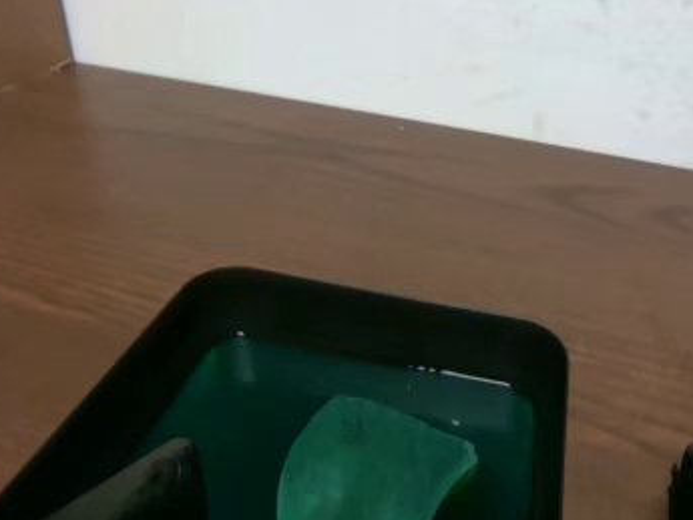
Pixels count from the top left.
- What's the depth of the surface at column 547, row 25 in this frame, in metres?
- 0.527 metres
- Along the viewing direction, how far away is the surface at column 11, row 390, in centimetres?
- 33.6 centimetres
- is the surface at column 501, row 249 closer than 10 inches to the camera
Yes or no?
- no
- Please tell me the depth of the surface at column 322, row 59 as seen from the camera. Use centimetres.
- 62.0 centimetres
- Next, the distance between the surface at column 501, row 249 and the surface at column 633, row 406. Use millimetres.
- 151 millimetres
